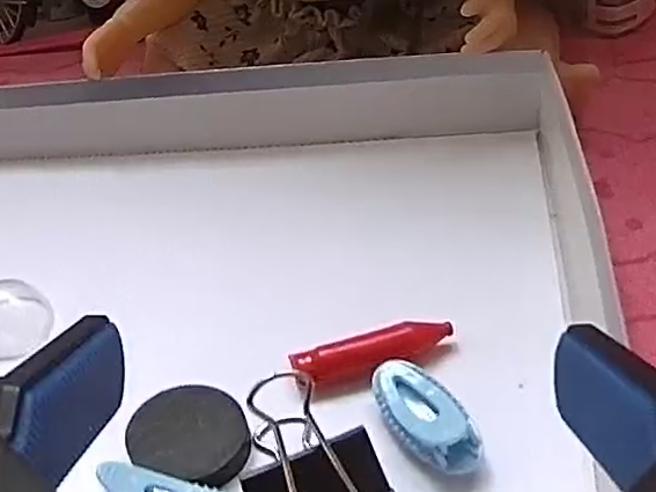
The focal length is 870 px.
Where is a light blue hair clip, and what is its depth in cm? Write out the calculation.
Pixel: (425, 418)
Opposite edges: (401, 443), (451, 394)
Size in the image = sqrt((451 - 401)**2 + (443 - 394)**2) = 70 px
Real size ~ 1.7 cm
Depth = focal length * real size / size in the image = 870 * 1.7 / 70 = 21.1 cm
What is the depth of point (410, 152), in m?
0.32
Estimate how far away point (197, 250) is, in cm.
28.6
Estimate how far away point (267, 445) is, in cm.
21.3
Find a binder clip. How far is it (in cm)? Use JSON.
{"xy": [322, 486], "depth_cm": 18.8}
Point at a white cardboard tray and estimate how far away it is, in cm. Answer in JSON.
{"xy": [244, 219], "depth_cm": 29.6}
